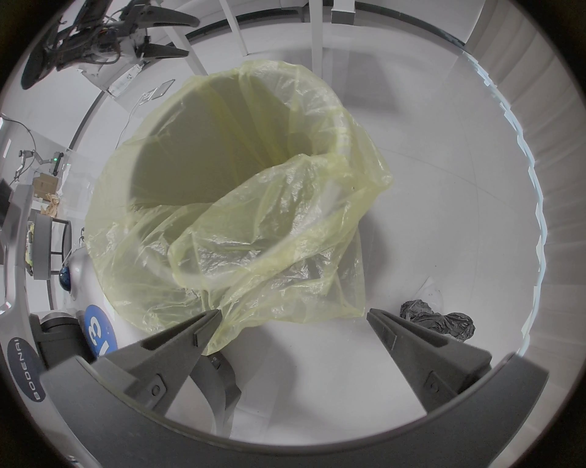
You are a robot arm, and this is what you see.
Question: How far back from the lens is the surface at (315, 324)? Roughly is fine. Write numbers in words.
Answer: Thirty-one centimetres.

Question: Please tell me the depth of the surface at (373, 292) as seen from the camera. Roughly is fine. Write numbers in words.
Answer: Thirty centimetres.

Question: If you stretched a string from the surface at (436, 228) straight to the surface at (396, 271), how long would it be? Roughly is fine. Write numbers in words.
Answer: Fifteen centimetres.

